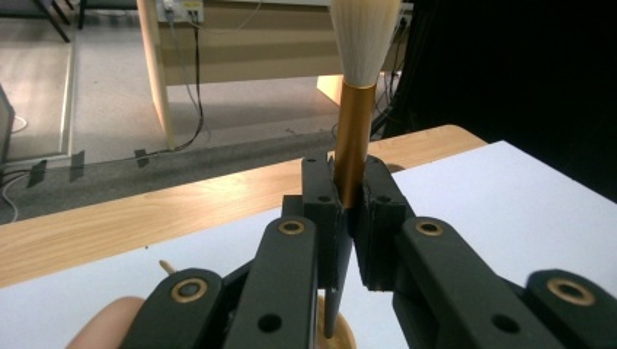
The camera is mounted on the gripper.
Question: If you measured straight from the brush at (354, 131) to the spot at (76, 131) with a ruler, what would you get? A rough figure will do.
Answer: Around 197 cm.

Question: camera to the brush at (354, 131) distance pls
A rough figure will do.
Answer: Around 9 cm.

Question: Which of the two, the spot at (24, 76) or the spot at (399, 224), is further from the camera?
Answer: The spot at (24, 76).

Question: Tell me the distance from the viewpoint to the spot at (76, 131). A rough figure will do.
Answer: Around 162 cm.

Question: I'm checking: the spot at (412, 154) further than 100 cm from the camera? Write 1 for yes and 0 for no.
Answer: 0

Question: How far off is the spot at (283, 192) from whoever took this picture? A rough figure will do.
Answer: Around 41 cm.

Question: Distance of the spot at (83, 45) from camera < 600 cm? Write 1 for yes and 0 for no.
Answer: 1

